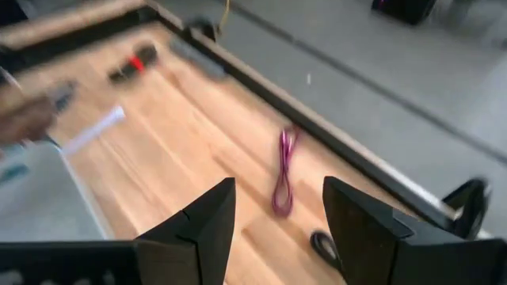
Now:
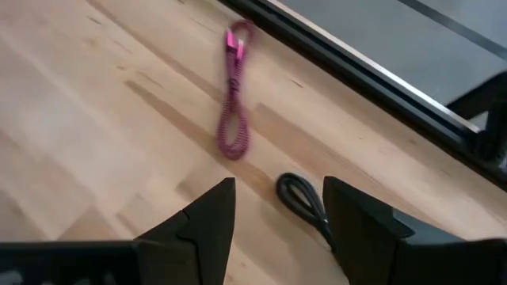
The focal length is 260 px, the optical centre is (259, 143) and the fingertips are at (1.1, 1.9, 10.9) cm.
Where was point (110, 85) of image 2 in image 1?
[203, 157]
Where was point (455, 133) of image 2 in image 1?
[440, 220]
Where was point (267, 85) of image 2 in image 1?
[306, 169]
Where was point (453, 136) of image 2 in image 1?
[439, 222]
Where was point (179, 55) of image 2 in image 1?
[249, 144]
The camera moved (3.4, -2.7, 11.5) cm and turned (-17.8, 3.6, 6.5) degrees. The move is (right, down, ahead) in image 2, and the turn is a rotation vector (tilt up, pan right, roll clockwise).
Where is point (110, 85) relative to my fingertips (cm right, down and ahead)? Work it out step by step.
Match in image 1: (203, 157)
Lens distortion: small
Without the rotation = (203, 157) rotated by (17.8, -3.6, -6.5) degrees = (181, 82)
Disparity in x = 181 − 110 = 71 px
Pixels from centre = 181 − 259 = -78 px
Depth = (focal length × move right − pixels from centre × move ahead) / disparity = (260 × 3.4 − (-78) × 11.5) / 71 = (884 − (-897)) / 71 = 1781 / 71 = 25.1 cm
Right of the camera ≈ -14.6 cm
Down from the camera ≈ -5.7 cm
From the fingertips = (right, down, depth) − fingertips = (-14.6, -5.7, 25.1) − (1.1, 1.9, 10.9) = (-15.7, -7.6, 14.2) cm
Between the fingers? no
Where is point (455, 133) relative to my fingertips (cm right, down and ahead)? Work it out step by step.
Match in image 1: (440, 220)
Lens distortion: small
Without the rotation = (440, 220) rotated by (17.8, -3.6, -6.5) degrees = (415, 117)
Disparity in x = 415 − 455 = -40 px
Pixels from centre = 415 − 259 = 156 px
Depth = (focal length × move right − pixels from centre × move ahead) / disparity = (260 × 3.4 − 156 × 11.5) / (-40) = (884 − 1794) / (-40) = -910 / (-40) = 22.8 cm
Right of the camera ≈ 17.4 cm
Down from the camera ≈ -0.9 cm
From the fingertips = (right, down, depth) − fingertips = (17.4, -0.9, 22.8) − (1.1, 1.9, 10.9) = (16.3, -2.8, 11.9) cm
Between the fingers? no
